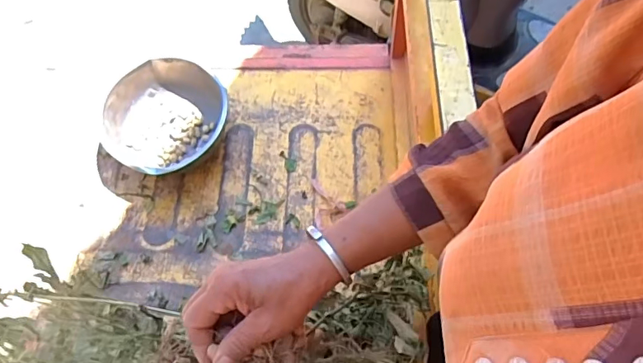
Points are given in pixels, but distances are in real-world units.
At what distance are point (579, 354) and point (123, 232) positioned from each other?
0.783 metres

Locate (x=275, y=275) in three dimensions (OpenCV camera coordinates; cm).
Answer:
(-3.4, 7.1, 35.4)

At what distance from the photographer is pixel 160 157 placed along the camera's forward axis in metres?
0.904

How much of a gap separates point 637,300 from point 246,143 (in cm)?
78.3

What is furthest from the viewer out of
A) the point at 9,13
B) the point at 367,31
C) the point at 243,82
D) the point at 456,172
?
the point at 9,13

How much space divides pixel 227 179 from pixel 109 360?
0.467 m

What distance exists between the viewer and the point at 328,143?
0.920 m

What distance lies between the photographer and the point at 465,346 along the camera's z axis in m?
0.261

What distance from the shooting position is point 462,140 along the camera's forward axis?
384 mm

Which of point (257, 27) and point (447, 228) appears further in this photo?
point (257, 27)

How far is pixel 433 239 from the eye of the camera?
37.4 centimetres

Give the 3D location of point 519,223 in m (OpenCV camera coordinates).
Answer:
(0.106, 0.022, 0.252)

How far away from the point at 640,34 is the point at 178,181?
78.7 centimetres

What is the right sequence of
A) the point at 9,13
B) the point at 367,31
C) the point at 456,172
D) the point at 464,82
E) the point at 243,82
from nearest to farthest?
the point at 456,172 → the point at 464,82 → the point at 243,82 → the point at 367,31 → the point at 9,13

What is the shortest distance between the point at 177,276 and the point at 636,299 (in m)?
0.724

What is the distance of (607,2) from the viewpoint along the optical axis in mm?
258

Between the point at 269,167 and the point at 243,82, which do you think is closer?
the point at 269,167

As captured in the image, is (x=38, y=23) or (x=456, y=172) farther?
(x=38, y=23)

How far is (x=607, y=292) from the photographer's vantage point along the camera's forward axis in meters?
0.211

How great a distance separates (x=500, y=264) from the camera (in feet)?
0.835

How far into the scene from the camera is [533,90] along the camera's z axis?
0.333 m

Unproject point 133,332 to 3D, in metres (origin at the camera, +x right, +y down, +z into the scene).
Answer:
(-0.190, 0.152, 0.475)

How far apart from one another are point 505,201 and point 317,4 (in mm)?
1413
